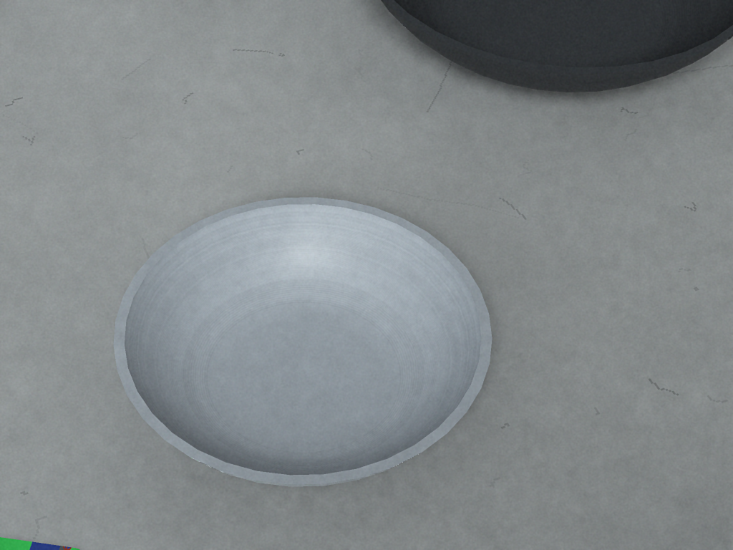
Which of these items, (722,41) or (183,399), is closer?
(183,399)

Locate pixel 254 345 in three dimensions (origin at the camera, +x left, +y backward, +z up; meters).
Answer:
(0.033, -0.461, -0.021)

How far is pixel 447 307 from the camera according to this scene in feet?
1.500

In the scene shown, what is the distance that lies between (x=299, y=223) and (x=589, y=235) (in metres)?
0.095

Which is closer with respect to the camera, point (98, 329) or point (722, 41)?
point (98, 329)

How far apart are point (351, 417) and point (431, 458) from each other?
25 millimetres

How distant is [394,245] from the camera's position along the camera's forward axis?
0.470 metres

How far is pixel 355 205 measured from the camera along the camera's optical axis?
47.3 centimetres

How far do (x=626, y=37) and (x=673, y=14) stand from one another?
2.1 cm

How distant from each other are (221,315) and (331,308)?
3.3 centimetres

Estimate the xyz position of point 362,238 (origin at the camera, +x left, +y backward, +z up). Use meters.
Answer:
(0.001, -0.474, 0.011)

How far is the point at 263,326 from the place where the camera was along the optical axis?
0.466 m

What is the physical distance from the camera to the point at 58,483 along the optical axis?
16.98 inches

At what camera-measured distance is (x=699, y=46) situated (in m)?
0.511

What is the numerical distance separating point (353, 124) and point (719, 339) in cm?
14.4

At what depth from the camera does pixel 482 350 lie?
1.431 ft

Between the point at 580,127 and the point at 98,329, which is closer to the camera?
the point at 98,329

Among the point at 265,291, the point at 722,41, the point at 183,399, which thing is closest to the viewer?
the point at 183,399

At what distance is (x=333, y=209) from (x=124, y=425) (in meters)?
0.090

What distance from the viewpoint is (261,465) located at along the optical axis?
1.396 feet

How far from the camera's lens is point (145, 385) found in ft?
1.419

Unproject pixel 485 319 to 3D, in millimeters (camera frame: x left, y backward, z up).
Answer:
(-34, -444, -13)

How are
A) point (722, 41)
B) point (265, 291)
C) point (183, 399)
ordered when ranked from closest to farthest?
point (183, 399), point (265, 291), point (722, 41)
